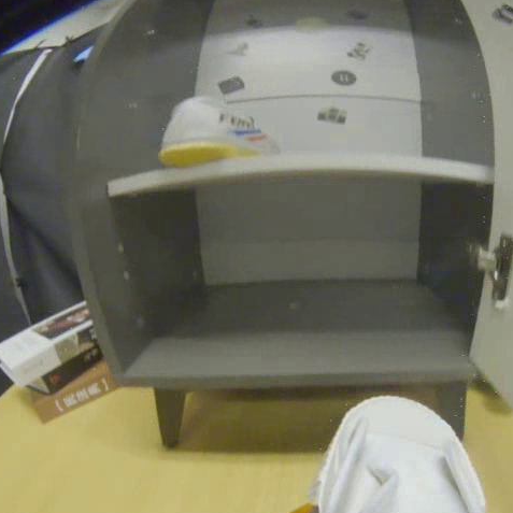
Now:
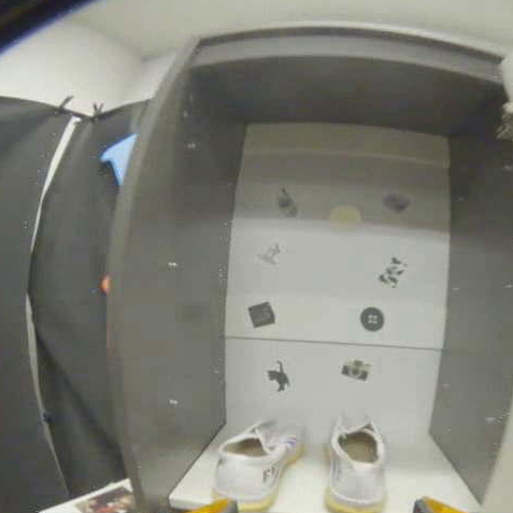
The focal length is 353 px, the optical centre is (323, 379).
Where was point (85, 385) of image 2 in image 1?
[59, 241]
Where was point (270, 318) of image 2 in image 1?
[240, 86]
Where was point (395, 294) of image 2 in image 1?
[364, 63]
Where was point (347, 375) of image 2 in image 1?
[324, 120]
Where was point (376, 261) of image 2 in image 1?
[343, 45]
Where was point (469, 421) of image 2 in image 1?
[458, 131]
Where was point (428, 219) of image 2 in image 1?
[389, 23]
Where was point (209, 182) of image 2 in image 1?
[184, 8]
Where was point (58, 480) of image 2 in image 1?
hidden
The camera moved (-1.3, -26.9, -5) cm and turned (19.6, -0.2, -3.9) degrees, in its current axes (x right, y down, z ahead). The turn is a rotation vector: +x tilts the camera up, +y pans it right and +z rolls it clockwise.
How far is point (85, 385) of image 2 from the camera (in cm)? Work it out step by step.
Match in image 1: (59, 241)
Lens distortion: too large to triangulate
Estimated depth ≈ 93.3 cm
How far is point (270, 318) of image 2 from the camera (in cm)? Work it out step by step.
Match in image 1: (240, 86)
Lens distortion: too large to triangulate
Estimated depth ≈ 54.2 cm
